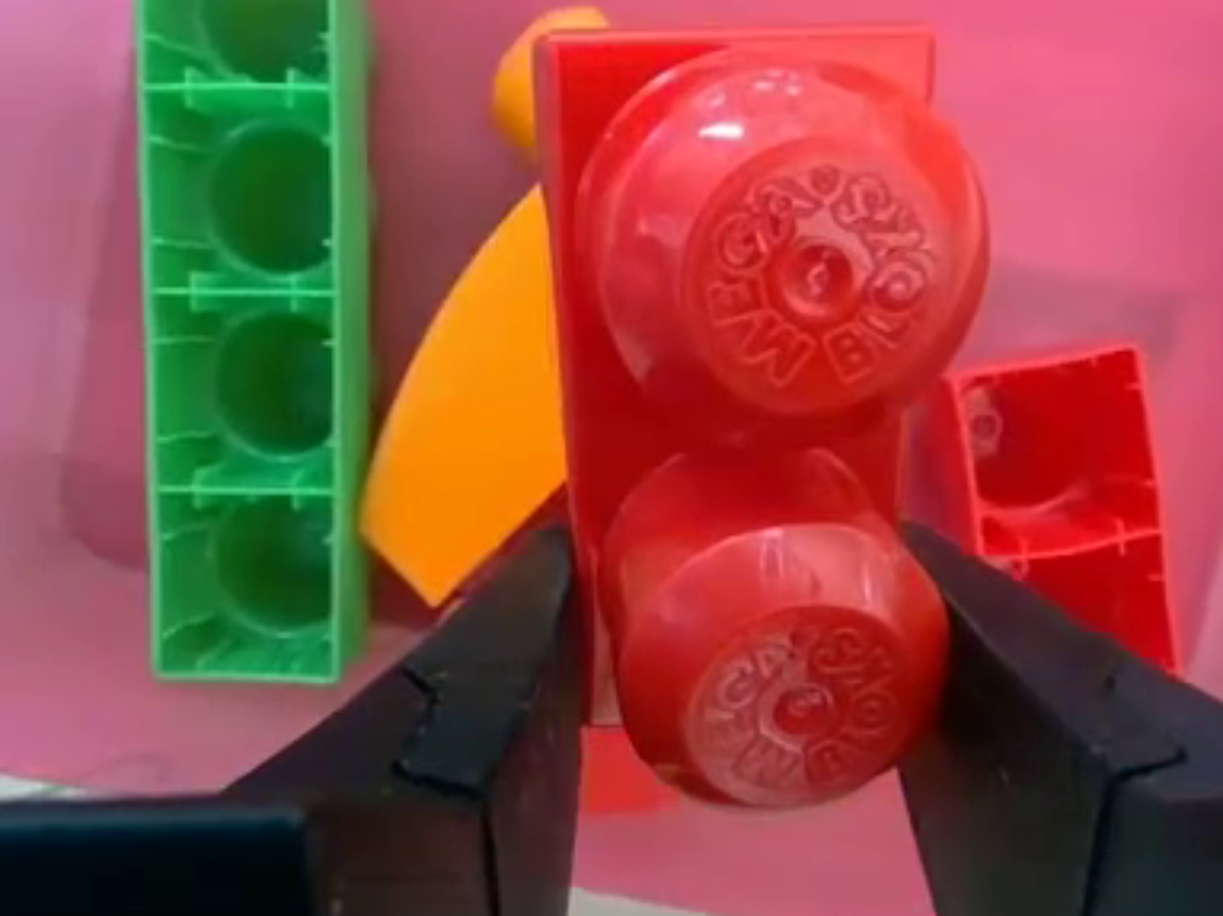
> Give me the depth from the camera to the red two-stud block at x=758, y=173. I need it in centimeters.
Roughly 7.4 cm from the viewpoint.
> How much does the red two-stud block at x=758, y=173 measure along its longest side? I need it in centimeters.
Roughly 6.2 cm at its longest.
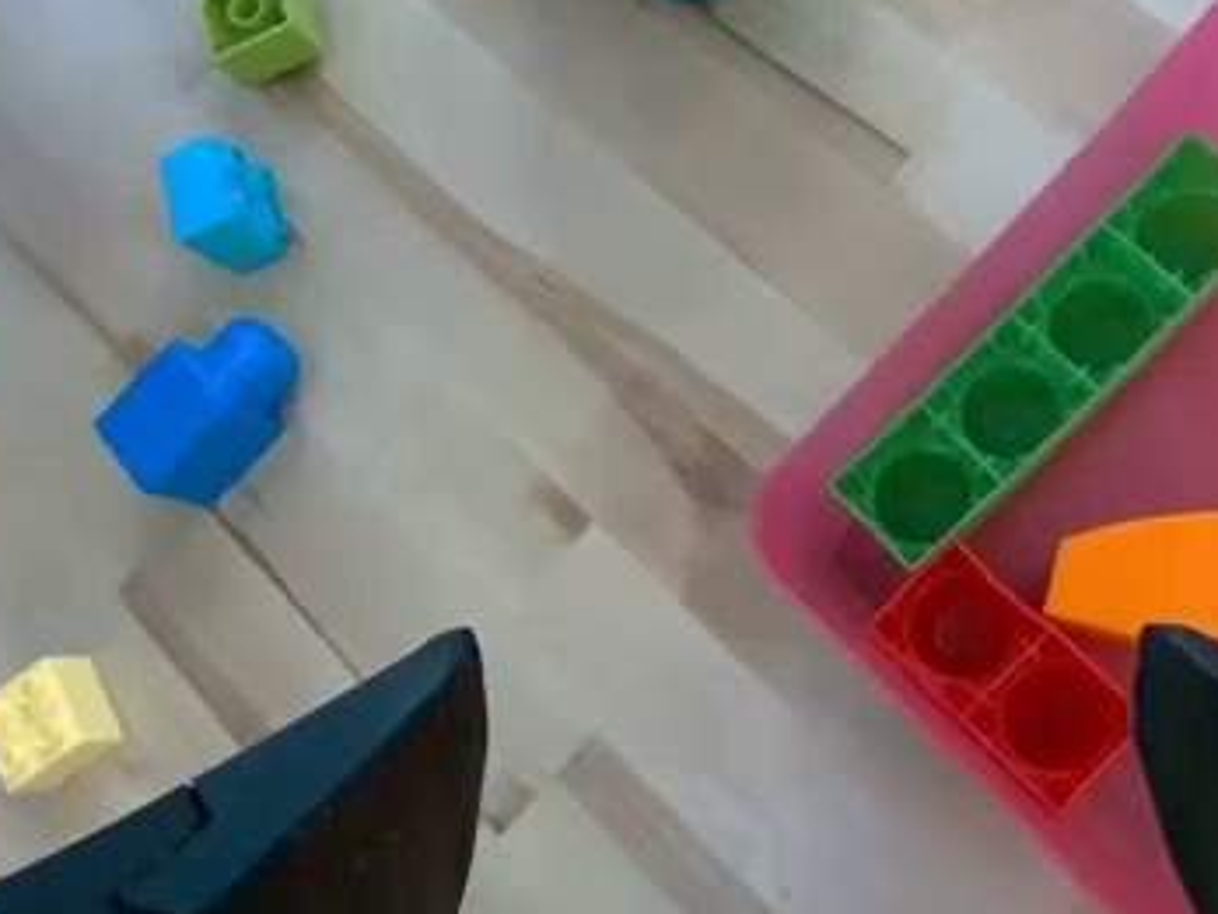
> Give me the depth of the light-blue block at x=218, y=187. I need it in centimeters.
Roughly 35.7 cm from the viewpoint.
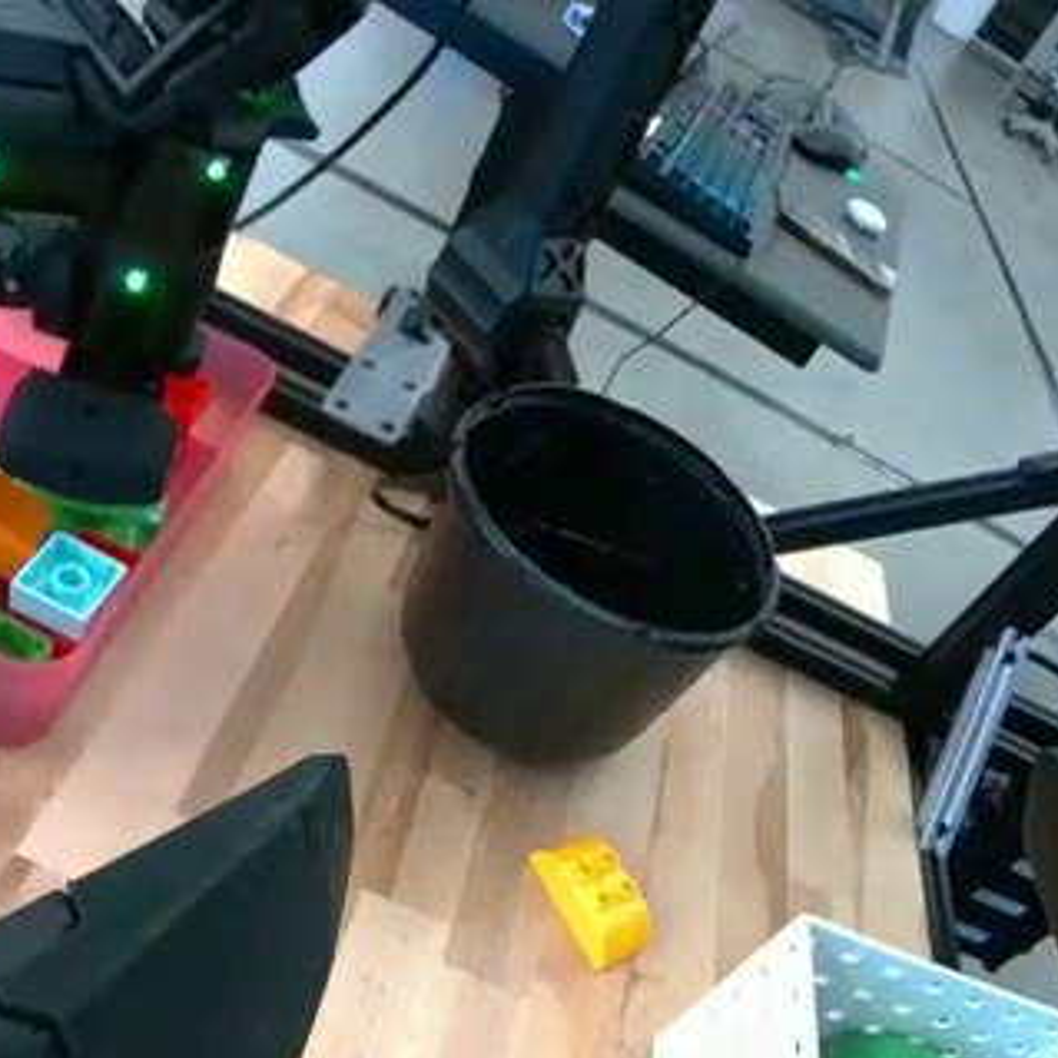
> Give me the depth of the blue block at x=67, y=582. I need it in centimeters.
Roughly 43.5 cm from the viewpoint.
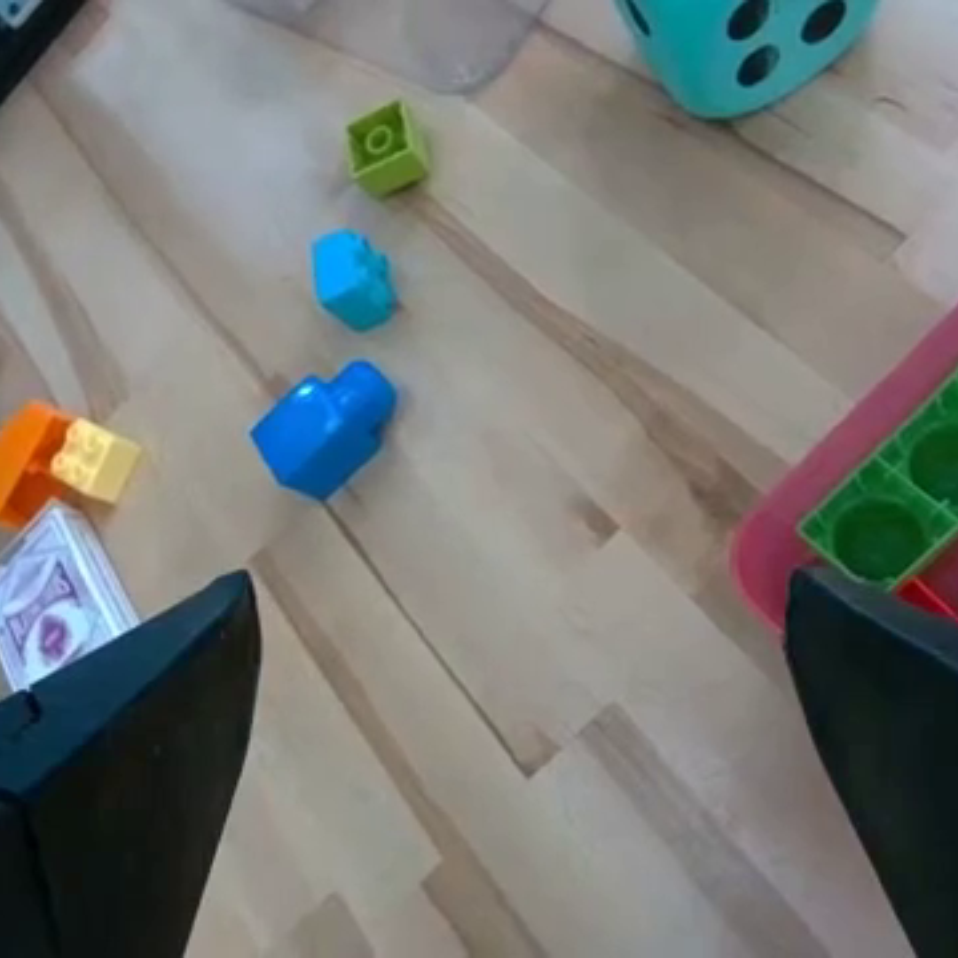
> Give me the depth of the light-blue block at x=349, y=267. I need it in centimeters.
Roughly 36.9 cm from the viewpoint.
